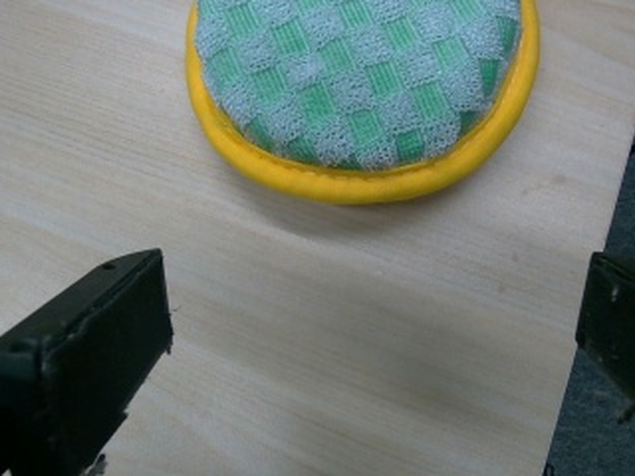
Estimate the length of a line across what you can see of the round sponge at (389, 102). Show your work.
Real size ~ 10.6 cm
Endpoints: (193, 102), (524, 102)
Apparent size = 524 - 193 = 331 px
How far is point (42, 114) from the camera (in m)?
0.161
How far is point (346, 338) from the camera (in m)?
0.140
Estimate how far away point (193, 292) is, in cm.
14.5
